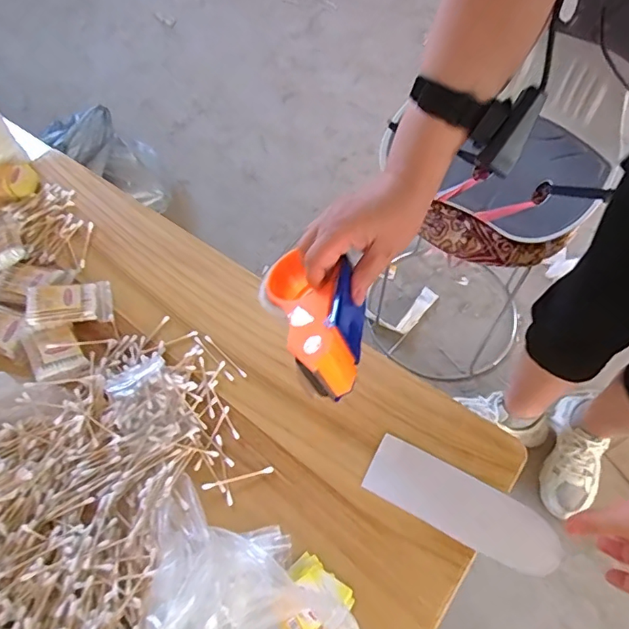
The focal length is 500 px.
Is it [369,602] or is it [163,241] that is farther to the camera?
[163,241]

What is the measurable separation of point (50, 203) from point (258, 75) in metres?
1.21

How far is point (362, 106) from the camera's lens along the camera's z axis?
1.56m

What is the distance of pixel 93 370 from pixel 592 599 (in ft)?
3.04

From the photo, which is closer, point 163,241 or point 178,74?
point 163,241

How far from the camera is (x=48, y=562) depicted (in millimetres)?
443

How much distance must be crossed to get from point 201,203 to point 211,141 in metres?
0.28

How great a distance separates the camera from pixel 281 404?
0.55 meters

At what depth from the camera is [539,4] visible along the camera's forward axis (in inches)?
14.51

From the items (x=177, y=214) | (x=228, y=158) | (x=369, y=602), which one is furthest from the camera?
(x=228, y=158)

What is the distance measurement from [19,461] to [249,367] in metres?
0.25

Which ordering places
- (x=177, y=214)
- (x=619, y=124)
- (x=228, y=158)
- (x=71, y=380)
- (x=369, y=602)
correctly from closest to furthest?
(x=369, y=602) < (x=71, y=380) < (x=619, y=124) < (x=177, y=214) < (x=228, y=158)

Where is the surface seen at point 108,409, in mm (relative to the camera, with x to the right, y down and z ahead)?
(-219, 101, 530)

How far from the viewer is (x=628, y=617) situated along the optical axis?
867 millimetres

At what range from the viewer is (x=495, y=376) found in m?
1.09

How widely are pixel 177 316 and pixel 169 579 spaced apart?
0.29 metres

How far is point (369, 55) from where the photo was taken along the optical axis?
167.9 centimetres

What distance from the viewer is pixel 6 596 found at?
0.43 meters

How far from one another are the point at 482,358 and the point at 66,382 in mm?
860

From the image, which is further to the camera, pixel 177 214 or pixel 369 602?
pixel 177 214

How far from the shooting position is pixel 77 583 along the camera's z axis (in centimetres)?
42.8

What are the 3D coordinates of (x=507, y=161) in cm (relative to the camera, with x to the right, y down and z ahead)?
(16.2, -12.9, 42.1)

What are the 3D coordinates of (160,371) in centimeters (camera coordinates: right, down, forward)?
(-16.6, 6.1, 54.2)
